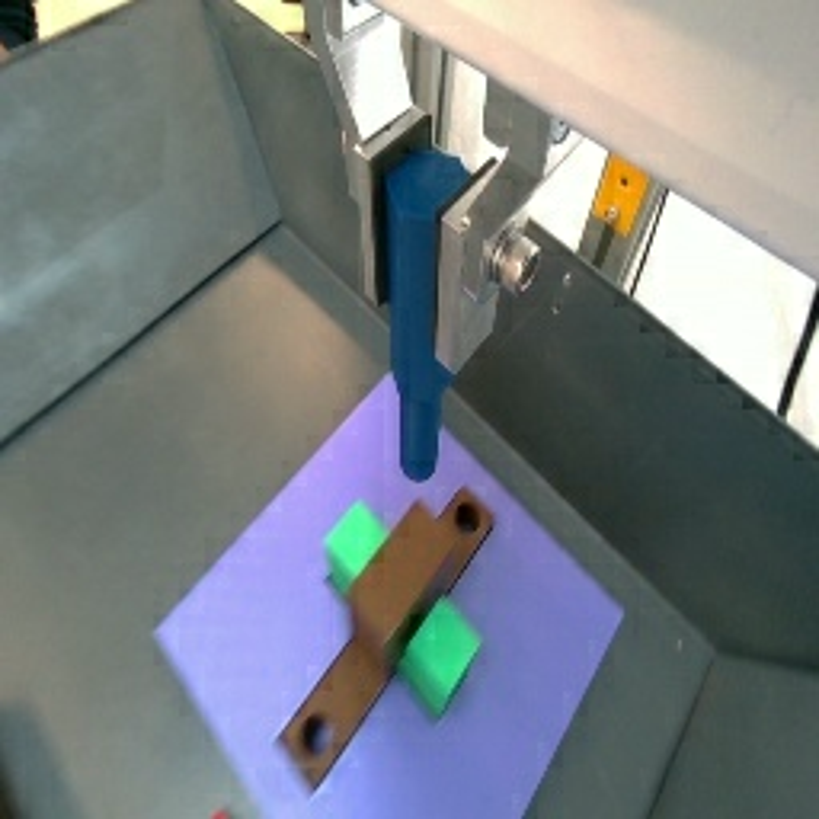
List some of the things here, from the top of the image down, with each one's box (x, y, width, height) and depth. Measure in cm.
1. purple square board: [157, 378, 464, 441], 33.9 cm
2. brown bracket: [278, 489, 215, 298], 28.0 cm
3. green block: [323, 502, 64, 93], 31.0 cm
4. green block: [400, 598, 80, 119], 27.9 cm

